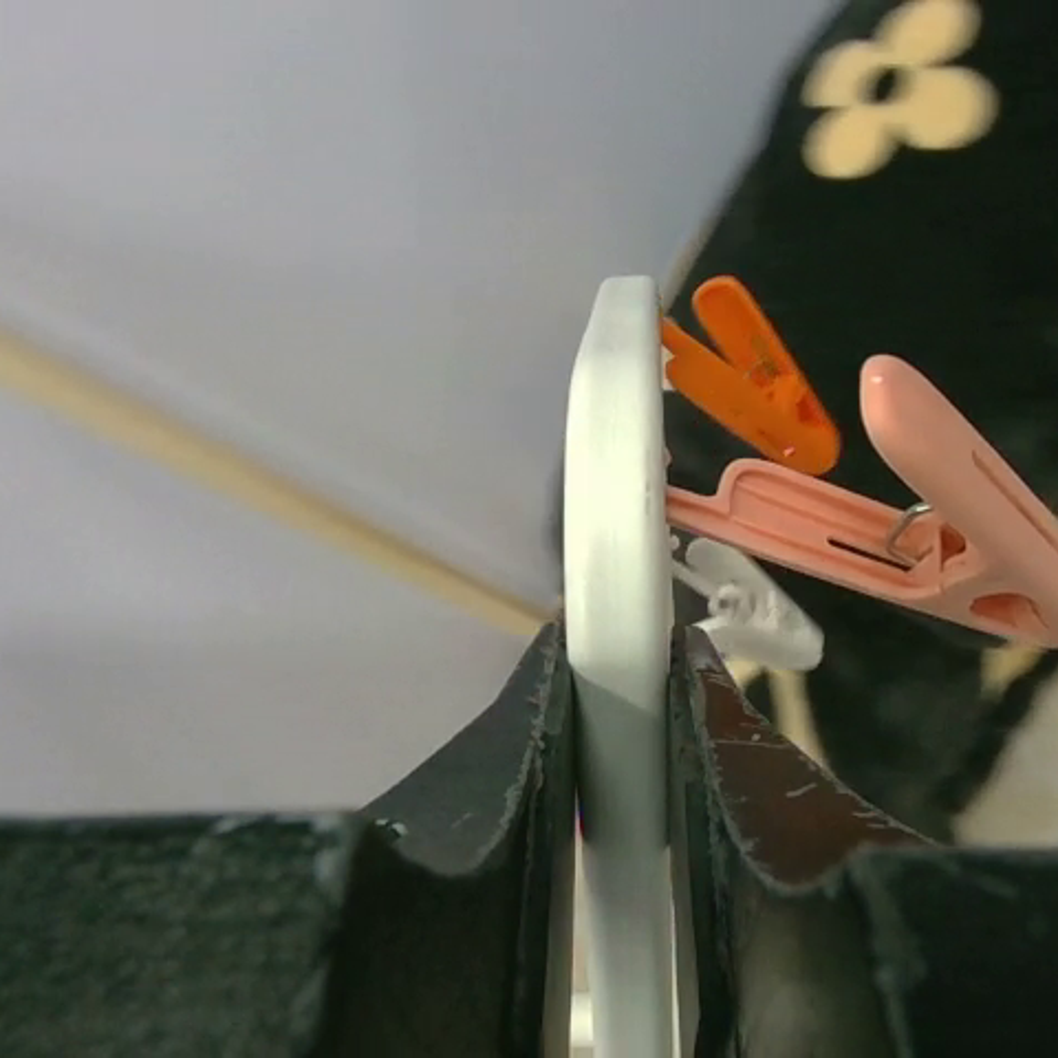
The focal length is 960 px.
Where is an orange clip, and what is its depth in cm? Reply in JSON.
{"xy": [750, 386], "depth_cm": 23.6}
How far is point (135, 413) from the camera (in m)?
0.509
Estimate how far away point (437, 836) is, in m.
0.074
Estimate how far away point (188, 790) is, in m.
0.693
